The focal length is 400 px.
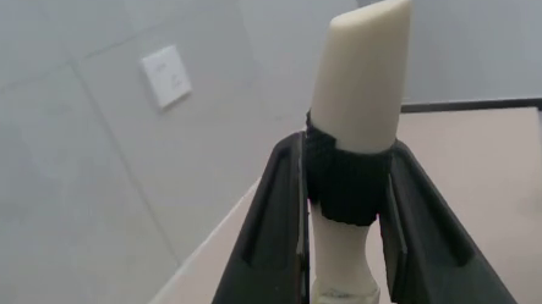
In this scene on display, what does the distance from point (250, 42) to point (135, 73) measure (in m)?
0.345

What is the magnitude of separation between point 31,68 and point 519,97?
233.7 centimetres

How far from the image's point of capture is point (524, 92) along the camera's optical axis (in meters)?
2.105

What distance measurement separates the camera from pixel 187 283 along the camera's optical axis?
27.90 inches

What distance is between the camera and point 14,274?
487mm

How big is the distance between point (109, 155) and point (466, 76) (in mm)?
2081

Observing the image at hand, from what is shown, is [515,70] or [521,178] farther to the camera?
[515,70]

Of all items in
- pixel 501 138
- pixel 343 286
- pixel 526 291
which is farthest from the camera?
pixel 501 138

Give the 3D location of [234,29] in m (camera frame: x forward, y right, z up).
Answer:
(0.879, -0.077, 0.264)

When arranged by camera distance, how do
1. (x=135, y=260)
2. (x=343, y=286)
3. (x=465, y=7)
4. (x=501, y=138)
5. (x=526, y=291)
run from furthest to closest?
(x=465, y=7)
(x=501, y=138)
(x=135, y=260)
(x=526, y=291)
(x=343, y=286)

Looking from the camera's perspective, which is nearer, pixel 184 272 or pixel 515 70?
pixel 184 272

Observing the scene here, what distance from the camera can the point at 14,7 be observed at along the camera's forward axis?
509 mm

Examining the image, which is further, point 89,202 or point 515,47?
point 515,47

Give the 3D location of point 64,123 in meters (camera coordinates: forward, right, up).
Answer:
(0.552, -0.271, 0.037)

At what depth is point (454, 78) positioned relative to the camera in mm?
2167

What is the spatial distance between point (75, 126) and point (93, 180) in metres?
0.077

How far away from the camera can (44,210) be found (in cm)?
52.1

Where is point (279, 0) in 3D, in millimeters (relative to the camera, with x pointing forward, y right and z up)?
(1046, 24, 393)

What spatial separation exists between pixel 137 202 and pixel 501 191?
63.8 cm

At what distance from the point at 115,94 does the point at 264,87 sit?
0.420 metres

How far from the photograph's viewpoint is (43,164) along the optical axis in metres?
0.524

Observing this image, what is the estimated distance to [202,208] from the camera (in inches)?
29.97

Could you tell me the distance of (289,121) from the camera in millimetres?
1063
